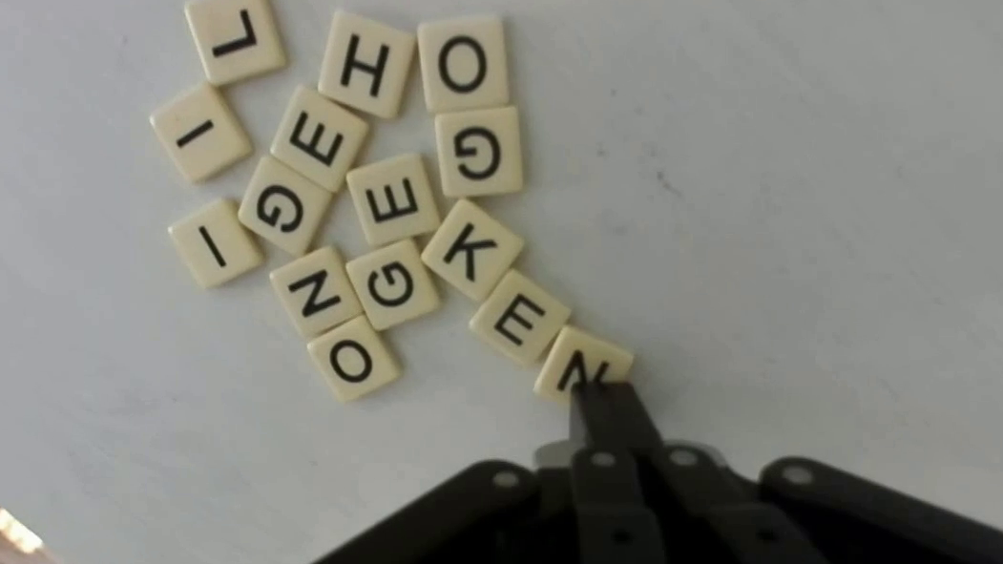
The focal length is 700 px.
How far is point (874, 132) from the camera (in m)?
0.15
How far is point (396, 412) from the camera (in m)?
0.19
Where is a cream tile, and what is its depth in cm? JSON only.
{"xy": [470, 253], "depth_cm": 16.9}
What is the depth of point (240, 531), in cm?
21.1
